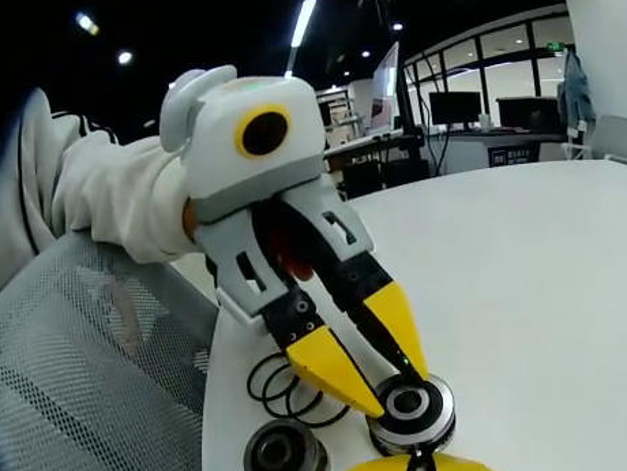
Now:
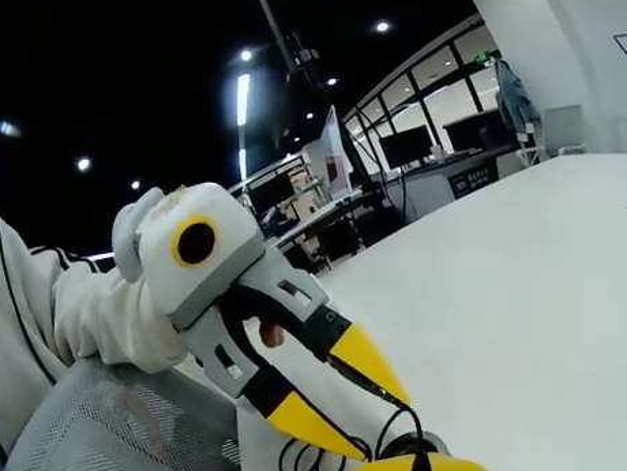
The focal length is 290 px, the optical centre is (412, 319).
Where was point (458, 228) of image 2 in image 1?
[492, 192]
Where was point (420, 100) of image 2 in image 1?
[481, 68]
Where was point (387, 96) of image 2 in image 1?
[449, 55]
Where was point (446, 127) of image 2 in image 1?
[499, 101]
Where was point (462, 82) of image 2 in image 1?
[528, 63]
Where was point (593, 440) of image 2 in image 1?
[597, 438]
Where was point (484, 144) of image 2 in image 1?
[532, 127]
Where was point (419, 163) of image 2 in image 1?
[463, 126]
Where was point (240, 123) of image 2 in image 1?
[294, 43]
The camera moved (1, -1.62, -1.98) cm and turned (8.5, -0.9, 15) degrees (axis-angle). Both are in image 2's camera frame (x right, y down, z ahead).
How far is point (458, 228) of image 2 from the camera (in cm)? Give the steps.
Same point in image 1: (492, 192)
Lens distortion: too large to triangulate
Depth by eye ≈ 48.9 cm
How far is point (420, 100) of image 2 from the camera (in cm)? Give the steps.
Same point in image 1: (481, 68)
Lens distortion: too large to triangulate
Depth by eye ≈ 320.1 cm
